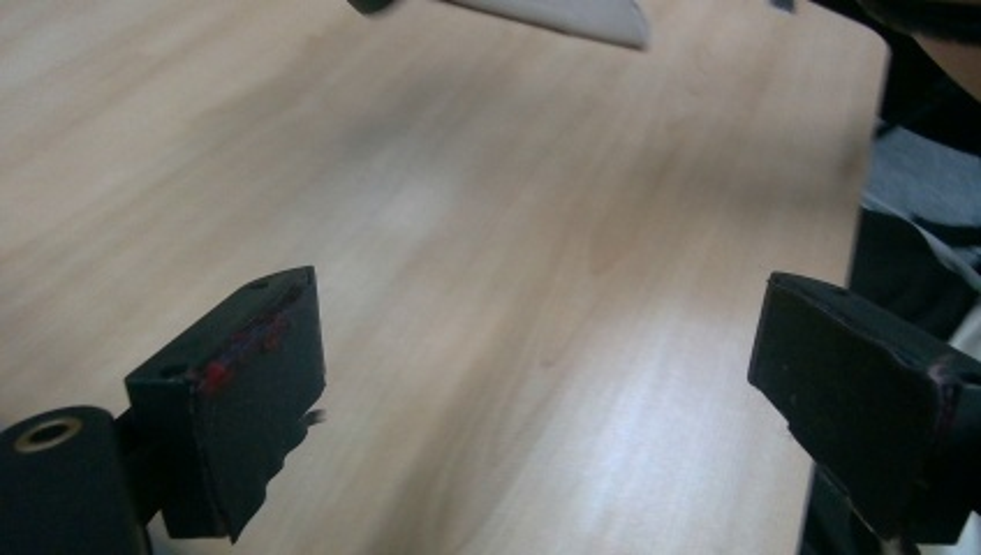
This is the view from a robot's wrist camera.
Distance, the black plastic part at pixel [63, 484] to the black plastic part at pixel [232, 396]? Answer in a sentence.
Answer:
The actual distance between the black plastic part at pixel [63, 484] and the black plastic part at pixel [232, 396] is close to 0.020 m.
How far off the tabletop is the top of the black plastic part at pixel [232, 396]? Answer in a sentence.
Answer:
Measured up from the tabletop, the highest point of the black plastic part at pixel [232, 396] is at 0.142 m.
